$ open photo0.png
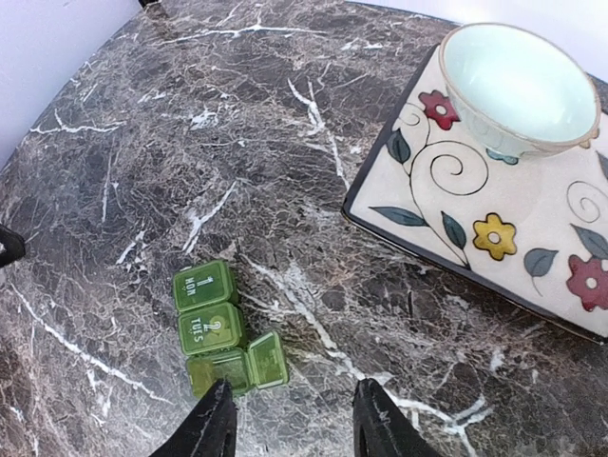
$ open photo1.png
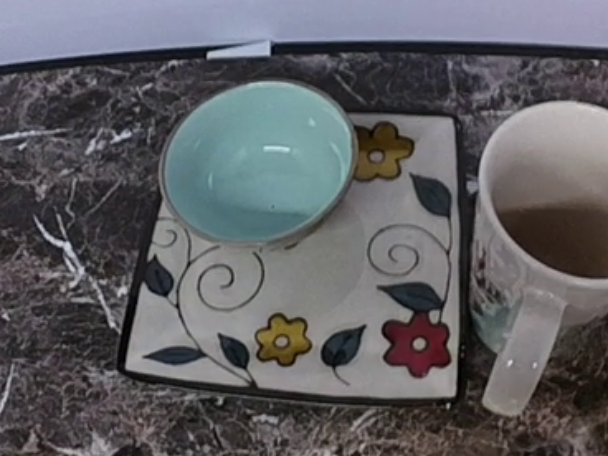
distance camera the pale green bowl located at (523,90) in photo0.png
approximately 19.0 cm
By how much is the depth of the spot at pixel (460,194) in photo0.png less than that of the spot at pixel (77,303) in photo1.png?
17.8 cm
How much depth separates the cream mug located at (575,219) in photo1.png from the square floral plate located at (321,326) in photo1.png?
approximately 7.2 cm
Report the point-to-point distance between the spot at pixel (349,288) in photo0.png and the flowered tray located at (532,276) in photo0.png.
approximately 12.2 cm
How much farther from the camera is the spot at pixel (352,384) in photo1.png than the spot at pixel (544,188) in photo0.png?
12.2 cm
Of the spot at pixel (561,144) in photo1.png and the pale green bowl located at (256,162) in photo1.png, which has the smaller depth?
the spot at pixel (561,144) in photo1.png
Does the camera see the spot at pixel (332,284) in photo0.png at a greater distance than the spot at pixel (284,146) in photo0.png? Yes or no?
no
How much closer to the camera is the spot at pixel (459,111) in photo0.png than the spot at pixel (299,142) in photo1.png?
17.8 cm
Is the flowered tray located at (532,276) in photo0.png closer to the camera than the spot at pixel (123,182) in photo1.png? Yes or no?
yes
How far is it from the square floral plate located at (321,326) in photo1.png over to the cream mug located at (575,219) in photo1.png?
approximately 16.0 cm
